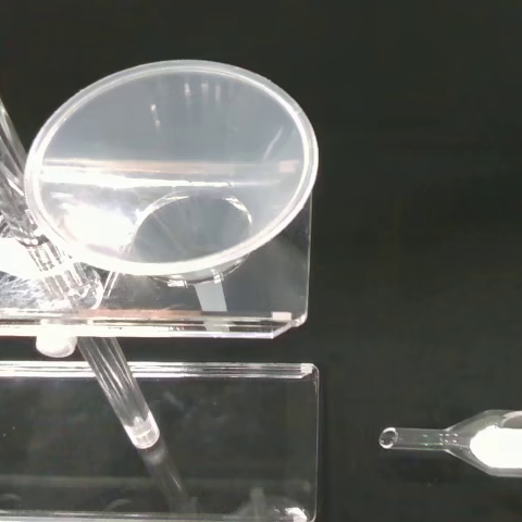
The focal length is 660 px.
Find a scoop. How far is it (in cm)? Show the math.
Position in the image: (505, 443)
Edge pixels: (477, 468), (479, 413)
Apparent size = sqrt((479 - 477)^2 + (468 - 413)^2) = 55 px
Real size ≈ 3.0 cm
Distance from the camera = focal length * real size / apparent size = 660 * 3.0 / 55 = 36.0 cm
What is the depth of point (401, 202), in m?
0.503
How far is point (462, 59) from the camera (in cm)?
61.3
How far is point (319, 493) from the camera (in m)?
0.369
